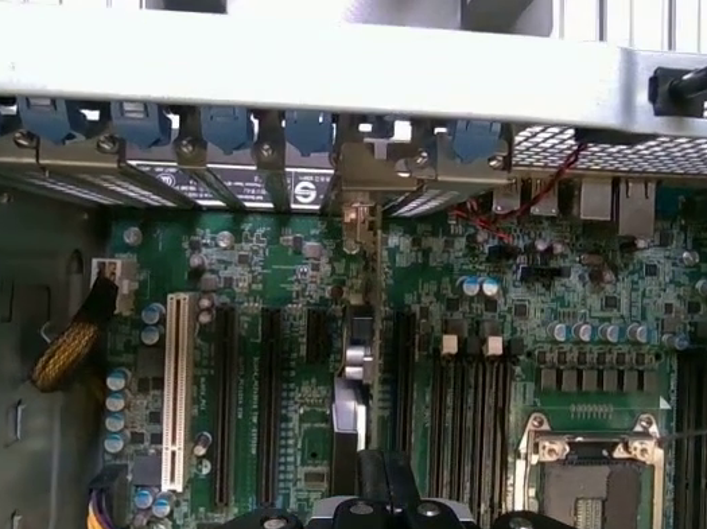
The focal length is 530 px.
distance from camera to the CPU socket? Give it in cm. Approximately 25.9 cm
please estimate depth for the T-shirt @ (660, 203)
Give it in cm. T-shirt not visible
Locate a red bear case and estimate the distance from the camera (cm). No red bear case in view
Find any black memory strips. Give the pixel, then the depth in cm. (462, 405), 25.1 cm
